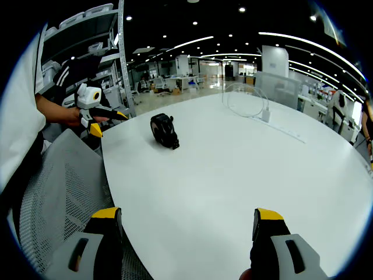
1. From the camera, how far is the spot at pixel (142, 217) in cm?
~18.0 centimetres
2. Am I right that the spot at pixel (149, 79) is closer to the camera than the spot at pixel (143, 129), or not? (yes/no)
no
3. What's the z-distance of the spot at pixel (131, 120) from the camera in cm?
~57.5 centimetres
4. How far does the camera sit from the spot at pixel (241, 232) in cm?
~14.7 centimetres
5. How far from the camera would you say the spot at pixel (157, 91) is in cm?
~451.8 centimetres
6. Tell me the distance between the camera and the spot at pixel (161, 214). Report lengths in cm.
~18.7 centimetres
